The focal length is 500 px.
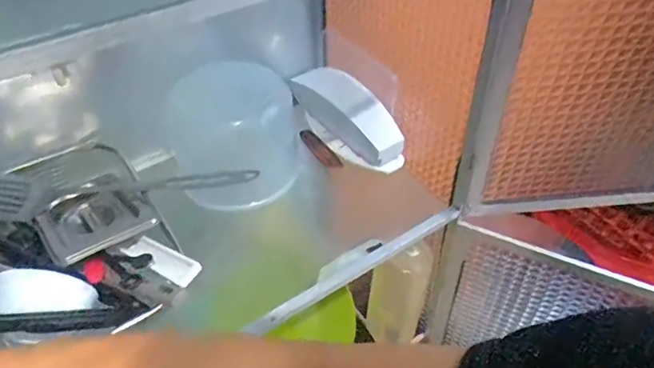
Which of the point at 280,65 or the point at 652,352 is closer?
the point at 652,352

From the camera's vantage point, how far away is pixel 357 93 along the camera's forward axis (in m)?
0.70

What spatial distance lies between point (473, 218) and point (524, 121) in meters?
0.16

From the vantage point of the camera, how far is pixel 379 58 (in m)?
0.66

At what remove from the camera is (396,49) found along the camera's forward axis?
0.62m

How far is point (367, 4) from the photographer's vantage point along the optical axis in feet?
2.08

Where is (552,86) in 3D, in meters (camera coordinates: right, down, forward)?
(0.204, -0.089, 0.451)

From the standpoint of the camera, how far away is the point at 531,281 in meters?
0.63

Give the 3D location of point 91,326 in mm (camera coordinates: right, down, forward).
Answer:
(-214, 129, 454)

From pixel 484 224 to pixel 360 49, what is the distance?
0.29 meters

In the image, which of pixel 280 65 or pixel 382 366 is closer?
pixel 382 366

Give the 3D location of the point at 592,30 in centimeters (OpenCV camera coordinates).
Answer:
(22.3, -12.9, 41.9)

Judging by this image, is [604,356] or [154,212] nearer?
[604,356]

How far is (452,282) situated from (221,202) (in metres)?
0.34

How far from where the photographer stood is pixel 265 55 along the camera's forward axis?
0.74 meters

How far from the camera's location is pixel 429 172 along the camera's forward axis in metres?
0.63

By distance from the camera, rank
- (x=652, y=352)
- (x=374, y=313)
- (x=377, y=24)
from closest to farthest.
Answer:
1. (x=652, y=352)
2. (x=377, y=24)
3. (x=374, y=313)

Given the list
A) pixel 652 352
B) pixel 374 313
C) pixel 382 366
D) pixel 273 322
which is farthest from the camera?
pixel 374 313

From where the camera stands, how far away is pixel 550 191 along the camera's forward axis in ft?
1.87

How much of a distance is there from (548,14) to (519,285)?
1.190 ft

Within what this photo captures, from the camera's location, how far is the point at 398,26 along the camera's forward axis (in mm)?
601

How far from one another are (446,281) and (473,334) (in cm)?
10.4

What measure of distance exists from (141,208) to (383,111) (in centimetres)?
33.7
